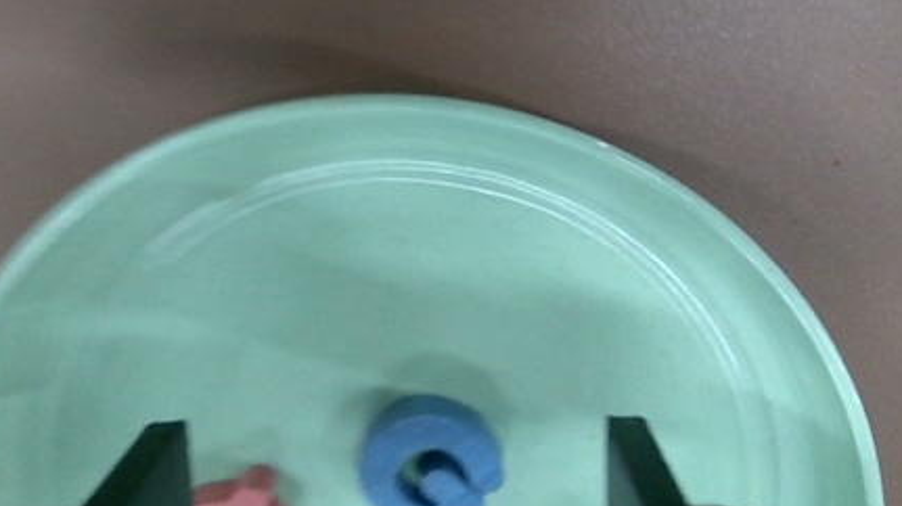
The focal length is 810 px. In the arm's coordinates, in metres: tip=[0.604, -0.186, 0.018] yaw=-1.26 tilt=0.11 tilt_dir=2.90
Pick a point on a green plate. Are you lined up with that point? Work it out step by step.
Green plate: at (300, 264)
Spot straight below the gripper: (404, 405)
Error right in the picture ≈ -0.022 m
Error up in the picture ≈ 0.031 m
Picture right, in the arm's axes = (cos(yaw), sin(yaw)) = (cos(-1.26), sin(-1.26)) = (0.306, -0.952)
Picture up, in the arm's axes = (-sin(yaw), cos(yaw)) = (0.952, 0.306)
Move = error right · picture right + error up · picture up = -0.022 · (0.306, -0.952) + 0.031 · (0.952, 0.306) = (0.023, 0.030) m
New position = tip + move = (0.604, -0.186) + (0.023, 0.030) = (0.627, -0.156) m
Distance to move = √(0.023² + 0.030²) = 0.038 m
Lined up (within 0.02 m)? 0.038 ≥ 0.02, so no
